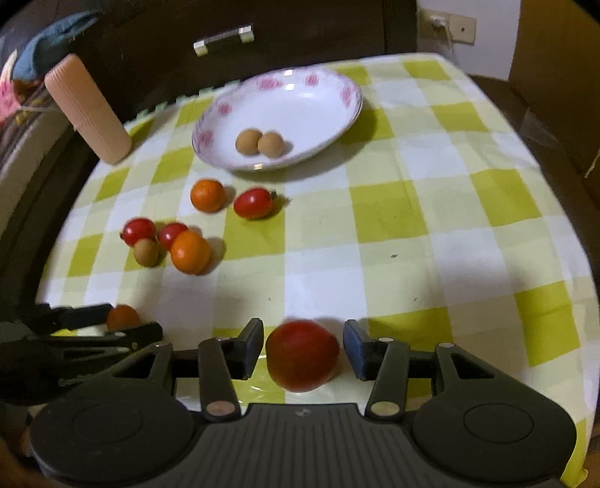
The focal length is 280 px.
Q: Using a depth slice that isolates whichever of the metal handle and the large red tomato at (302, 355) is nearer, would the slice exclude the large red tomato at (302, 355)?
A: No
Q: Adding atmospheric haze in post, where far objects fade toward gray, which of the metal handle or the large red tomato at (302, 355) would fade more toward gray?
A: The metal handle
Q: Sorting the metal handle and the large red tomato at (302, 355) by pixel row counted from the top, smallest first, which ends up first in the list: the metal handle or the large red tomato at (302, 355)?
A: The metal handle
